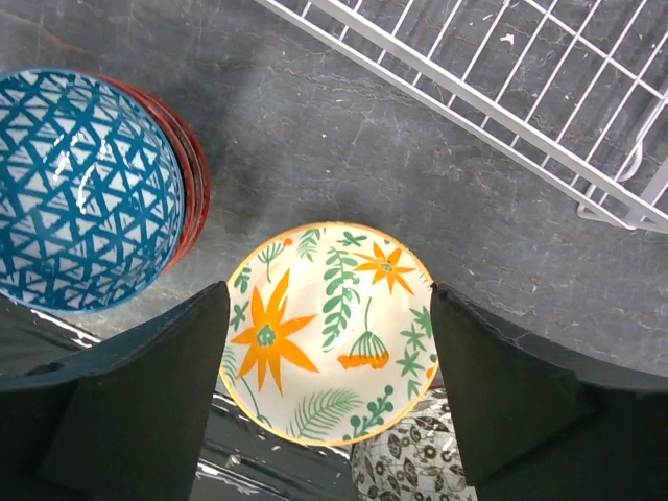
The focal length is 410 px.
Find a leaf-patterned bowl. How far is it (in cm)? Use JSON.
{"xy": [330, 359], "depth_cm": 25.8}
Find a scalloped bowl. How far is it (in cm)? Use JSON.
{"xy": [91, 185], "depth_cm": 23.7}
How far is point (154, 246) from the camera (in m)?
0.23
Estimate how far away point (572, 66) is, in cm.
30.9
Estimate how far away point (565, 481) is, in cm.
6.9
